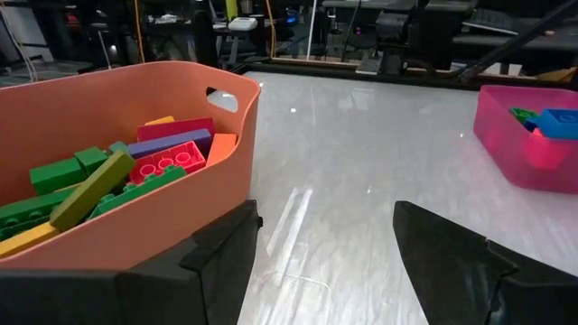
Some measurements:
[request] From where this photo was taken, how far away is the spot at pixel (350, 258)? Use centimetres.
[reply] approximately 25.3cm
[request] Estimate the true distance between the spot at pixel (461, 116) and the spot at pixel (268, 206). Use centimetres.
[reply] approximately 39.8cm
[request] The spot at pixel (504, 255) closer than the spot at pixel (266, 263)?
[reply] yep
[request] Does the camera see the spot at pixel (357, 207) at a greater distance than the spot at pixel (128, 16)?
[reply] nope
